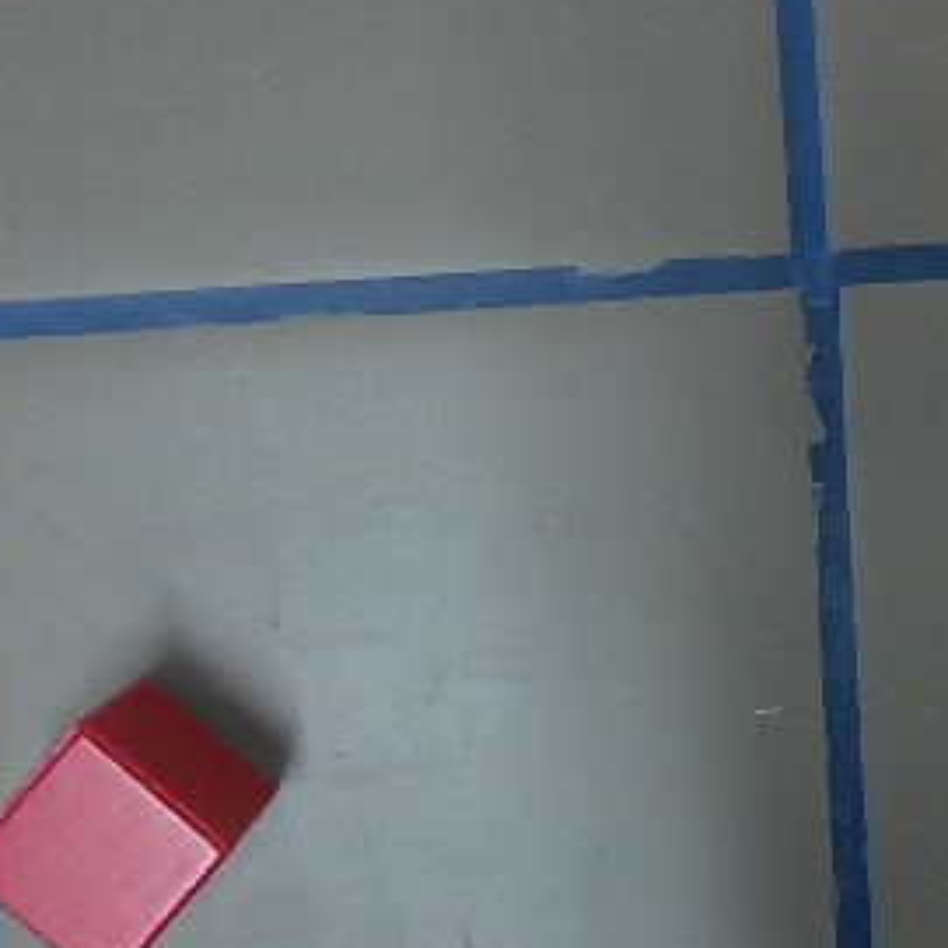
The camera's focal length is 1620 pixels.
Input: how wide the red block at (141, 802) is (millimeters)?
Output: approx. 65 millimeters
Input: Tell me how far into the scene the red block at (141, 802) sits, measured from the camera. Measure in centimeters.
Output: approx. 39.5 centimeters
